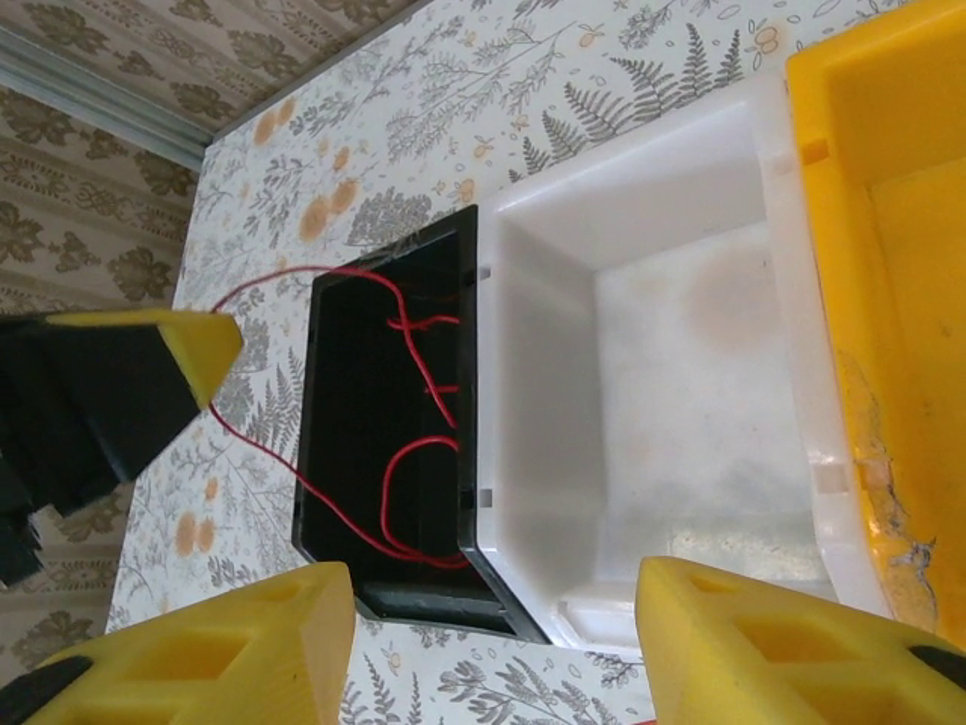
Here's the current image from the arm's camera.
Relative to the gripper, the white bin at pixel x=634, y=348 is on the right.
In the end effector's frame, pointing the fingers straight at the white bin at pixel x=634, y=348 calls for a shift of 0.068m right and 0.038m down.
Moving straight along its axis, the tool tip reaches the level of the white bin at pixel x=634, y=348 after 0.180m.
